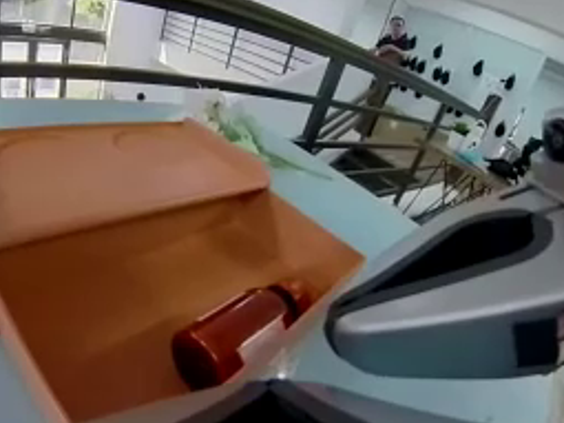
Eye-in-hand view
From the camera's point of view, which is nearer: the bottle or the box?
bottle
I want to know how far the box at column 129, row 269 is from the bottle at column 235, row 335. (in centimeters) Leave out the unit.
11.2
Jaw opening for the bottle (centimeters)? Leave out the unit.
3.6
